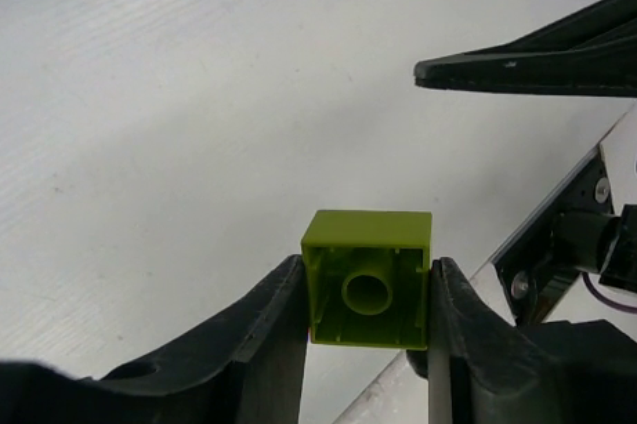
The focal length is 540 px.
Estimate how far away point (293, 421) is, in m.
0.125
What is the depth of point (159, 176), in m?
0.303
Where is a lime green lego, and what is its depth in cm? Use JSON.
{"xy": [366, 258], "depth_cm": 13.7}
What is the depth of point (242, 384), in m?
0.079
